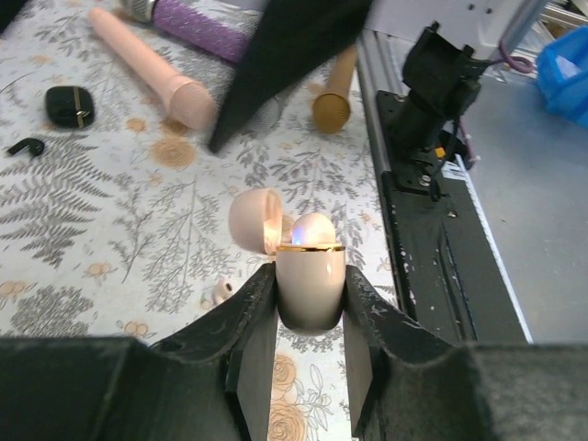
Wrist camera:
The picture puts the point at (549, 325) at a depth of 40 cm.
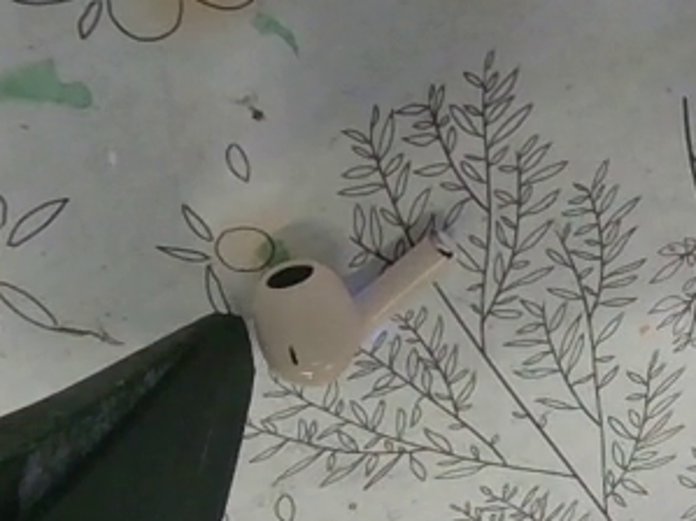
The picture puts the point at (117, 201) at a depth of 14 cm.
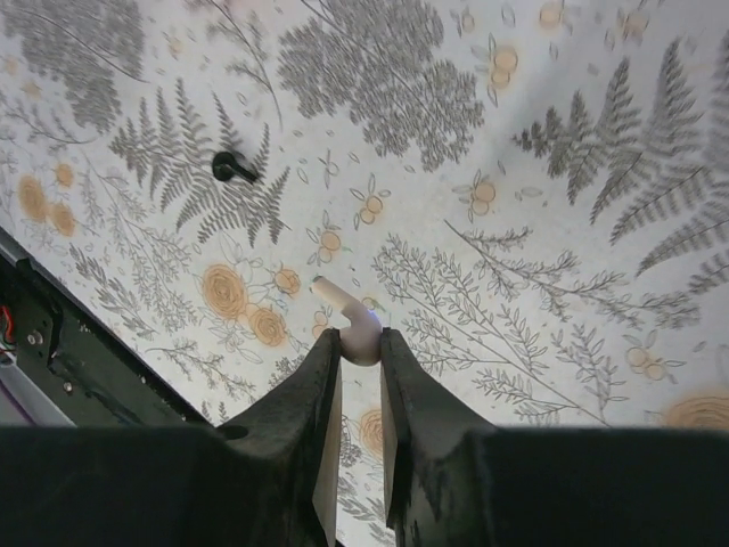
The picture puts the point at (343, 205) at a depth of 28 cm.
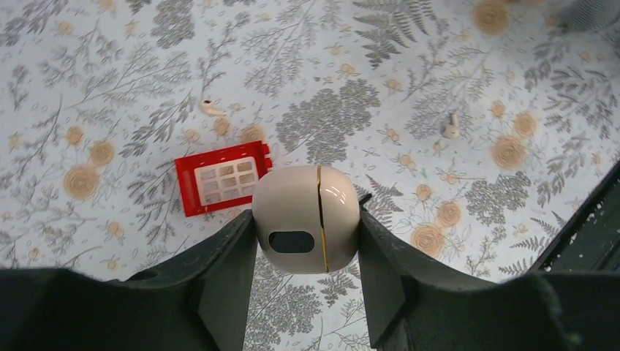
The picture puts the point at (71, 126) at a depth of 37 cm.
